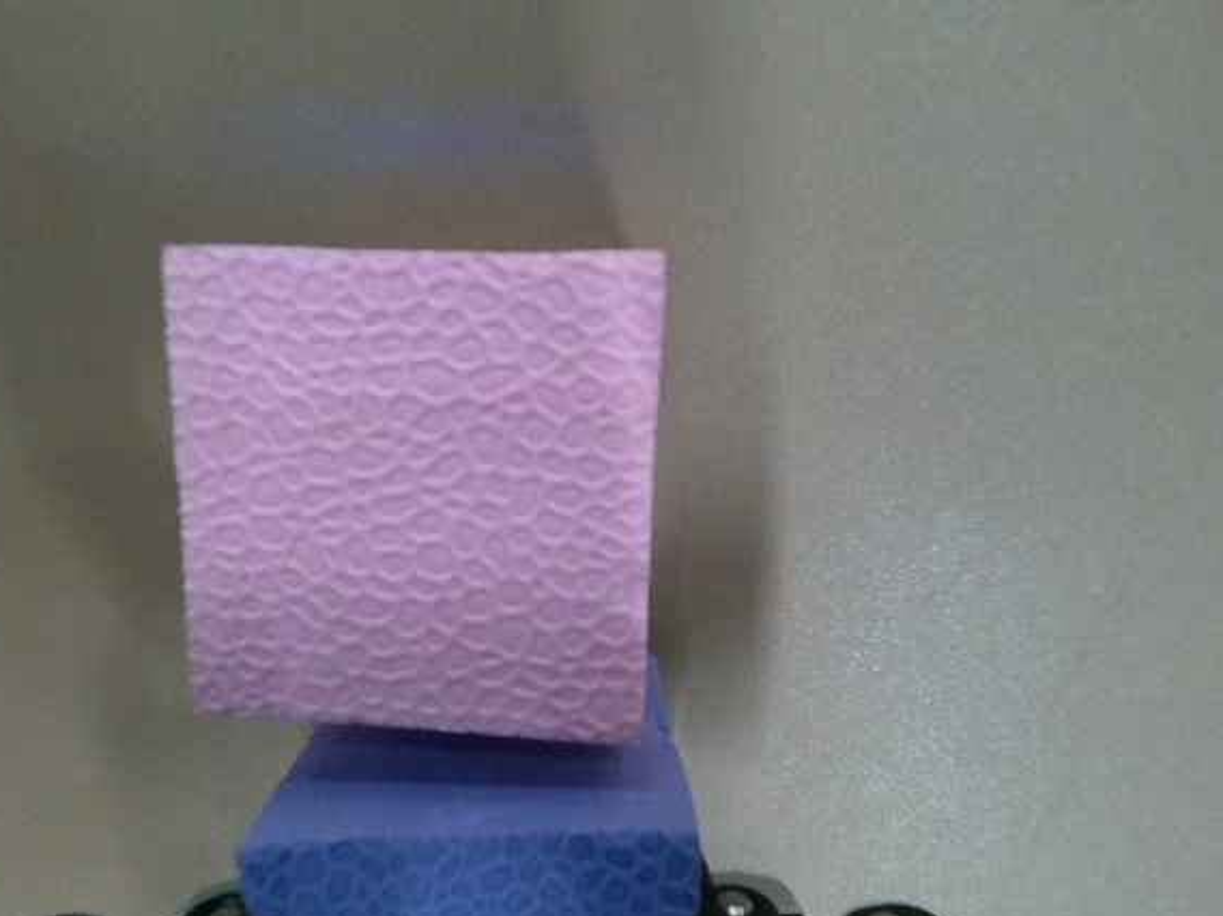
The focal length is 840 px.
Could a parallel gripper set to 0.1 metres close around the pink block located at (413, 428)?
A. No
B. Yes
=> B.
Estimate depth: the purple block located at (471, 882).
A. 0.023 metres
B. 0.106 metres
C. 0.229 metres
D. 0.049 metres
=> B.
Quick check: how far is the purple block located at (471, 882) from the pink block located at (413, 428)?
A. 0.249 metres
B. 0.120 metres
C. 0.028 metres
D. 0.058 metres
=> D.
